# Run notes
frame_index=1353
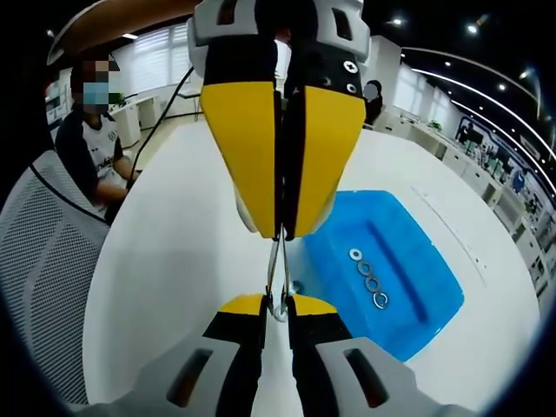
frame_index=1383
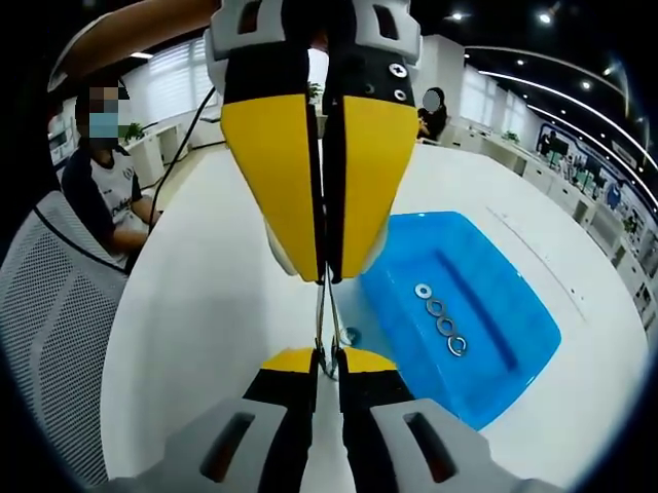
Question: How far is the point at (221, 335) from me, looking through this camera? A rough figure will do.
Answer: 6 in

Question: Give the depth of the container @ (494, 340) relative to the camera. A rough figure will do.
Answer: 5 in

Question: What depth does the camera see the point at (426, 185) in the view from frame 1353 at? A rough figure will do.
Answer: 14 in

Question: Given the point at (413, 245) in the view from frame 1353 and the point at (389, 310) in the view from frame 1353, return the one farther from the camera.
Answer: the point at (413, 245) in the view from frame 1353

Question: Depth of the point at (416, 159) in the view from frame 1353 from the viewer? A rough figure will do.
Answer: 21 in

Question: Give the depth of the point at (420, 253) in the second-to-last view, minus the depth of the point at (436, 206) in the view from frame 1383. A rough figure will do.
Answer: -6 in

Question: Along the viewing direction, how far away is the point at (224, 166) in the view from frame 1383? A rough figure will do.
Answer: 17 in

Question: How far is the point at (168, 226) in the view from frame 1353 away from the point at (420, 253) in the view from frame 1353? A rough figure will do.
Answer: 11 in

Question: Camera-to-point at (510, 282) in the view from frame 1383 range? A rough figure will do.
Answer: 5 in

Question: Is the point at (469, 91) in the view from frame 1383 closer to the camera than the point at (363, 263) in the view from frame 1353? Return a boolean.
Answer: false

